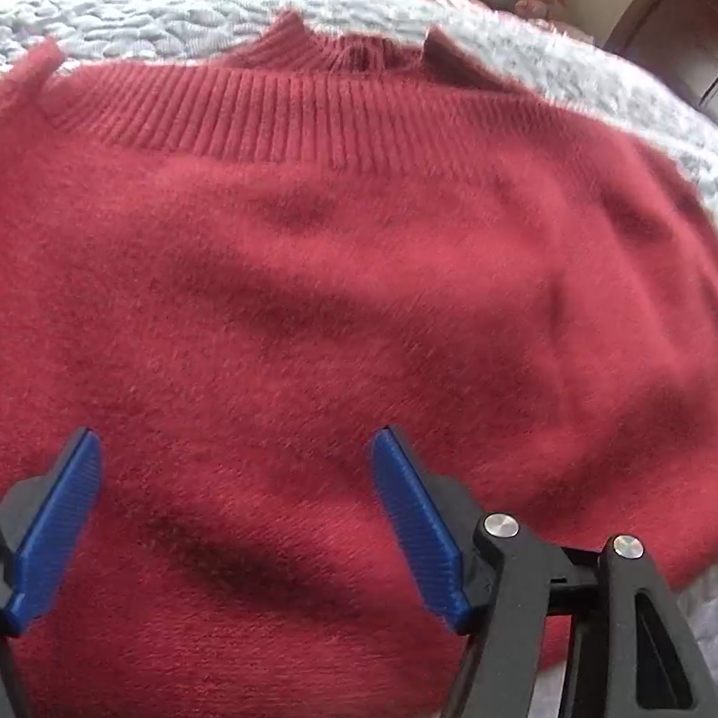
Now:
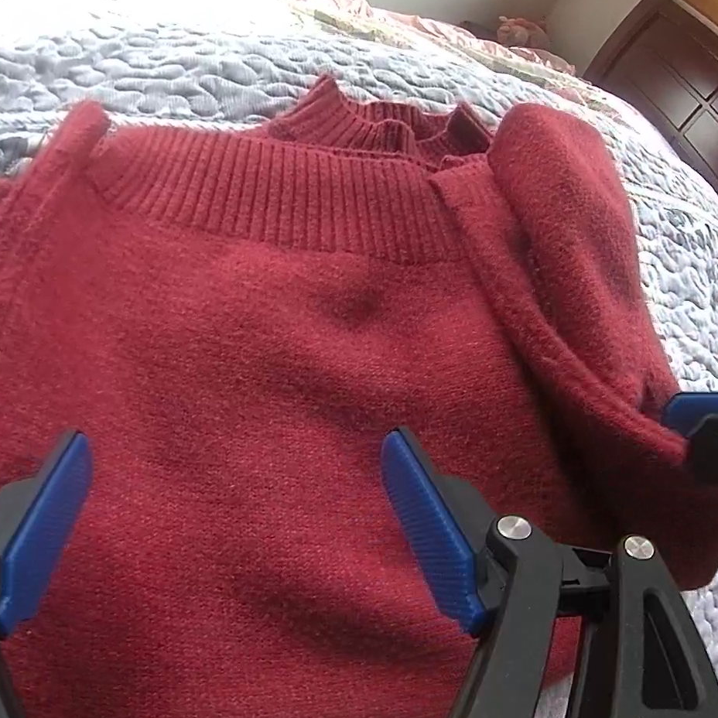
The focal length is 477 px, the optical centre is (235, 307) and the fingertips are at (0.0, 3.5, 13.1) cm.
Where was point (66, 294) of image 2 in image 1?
out of view
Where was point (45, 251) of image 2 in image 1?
out of view
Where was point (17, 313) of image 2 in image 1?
out of view
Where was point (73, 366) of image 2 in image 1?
out of view
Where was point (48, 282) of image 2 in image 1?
out of view
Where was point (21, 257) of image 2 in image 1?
out of view
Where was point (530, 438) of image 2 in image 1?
[504, 358]
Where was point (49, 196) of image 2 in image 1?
out of view
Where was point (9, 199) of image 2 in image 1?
out of view
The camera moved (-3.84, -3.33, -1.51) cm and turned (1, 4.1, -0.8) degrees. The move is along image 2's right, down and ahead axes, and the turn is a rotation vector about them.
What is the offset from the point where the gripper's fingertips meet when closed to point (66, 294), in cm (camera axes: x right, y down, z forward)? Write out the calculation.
In image 1: out of view, so can't triangulate
Estimated depth ≈ 16.8 cm
Right of the camera ≈ -6.2 cm
Down from the camera ≈ -0.5 cm
From the fingertips = (right, down, depth) - fingertips = (-6.2, -0.5, 16.8) - (0.0, 3.5, 13.1) = (-6.2, -4.0, 3.7) cm
Between the fingers? no
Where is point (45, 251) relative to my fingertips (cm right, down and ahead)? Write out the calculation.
In image 1: out of view, so can't triangulate
Estimated depth ≈ 16.7 cm
Right of the camera ≈ -7.1 cm
Down from the camera ≈ -2.1 cm
From the fingertips = (right, down, depth) - fingertips = (-7.1, -2.1, 16.7) - (0.0, 3.5, 13.1) = (-7.1, -5.6, 3.6) cm
Between the fingers? no
